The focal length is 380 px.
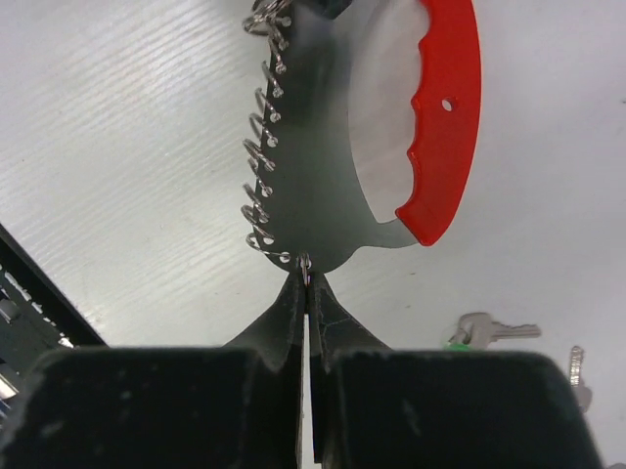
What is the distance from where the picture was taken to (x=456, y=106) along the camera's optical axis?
0.15 meters

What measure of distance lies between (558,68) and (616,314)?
15.2cm

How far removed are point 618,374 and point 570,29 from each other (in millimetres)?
212

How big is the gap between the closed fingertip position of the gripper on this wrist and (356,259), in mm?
63

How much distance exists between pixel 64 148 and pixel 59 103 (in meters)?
0.02

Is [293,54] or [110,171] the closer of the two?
[293,54]

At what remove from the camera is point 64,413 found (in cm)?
3.0

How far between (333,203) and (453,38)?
8.5 cm

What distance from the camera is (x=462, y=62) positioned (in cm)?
15.4

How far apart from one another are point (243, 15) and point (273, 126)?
0.200ft

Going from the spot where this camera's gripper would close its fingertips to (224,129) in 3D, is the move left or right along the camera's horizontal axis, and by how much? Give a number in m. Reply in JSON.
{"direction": "left", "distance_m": 0.040}

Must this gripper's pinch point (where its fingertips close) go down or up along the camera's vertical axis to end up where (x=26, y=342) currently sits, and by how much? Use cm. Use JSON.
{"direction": "down", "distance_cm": 4.3}

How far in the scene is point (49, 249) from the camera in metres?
0.20

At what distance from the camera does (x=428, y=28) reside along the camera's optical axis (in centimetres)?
17.0

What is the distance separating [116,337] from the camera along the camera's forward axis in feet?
0.70

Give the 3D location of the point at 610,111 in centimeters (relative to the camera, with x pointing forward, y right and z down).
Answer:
(19.0, 15.0, -6.2)

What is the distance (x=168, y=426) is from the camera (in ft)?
0.10

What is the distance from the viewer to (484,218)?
0.20m

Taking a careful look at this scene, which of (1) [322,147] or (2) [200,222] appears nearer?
(1) [322,147]

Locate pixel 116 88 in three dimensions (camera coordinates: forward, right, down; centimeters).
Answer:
(17.3, -9.0, -6.7)

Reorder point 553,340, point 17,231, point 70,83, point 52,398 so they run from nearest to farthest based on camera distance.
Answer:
point 52,398 < point 70,83 < point 17,231 < point 553,340

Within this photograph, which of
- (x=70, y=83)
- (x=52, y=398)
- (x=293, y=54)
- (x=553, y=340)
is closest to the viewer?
(x=52, y=398)

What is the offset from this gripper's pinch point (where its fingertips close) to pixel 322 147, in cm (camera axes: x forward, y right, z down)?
(-0.1, 0.5, -5.1)

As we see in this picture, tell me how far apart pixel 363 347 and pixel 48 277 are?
0.641 feet

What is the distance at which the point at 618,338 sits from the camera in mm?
235

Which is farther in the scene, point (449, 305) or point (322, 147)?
point (449, 305)

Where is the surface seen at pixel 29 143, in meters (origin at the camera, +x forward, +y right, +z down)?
(0.178, -0.134, -0.044)
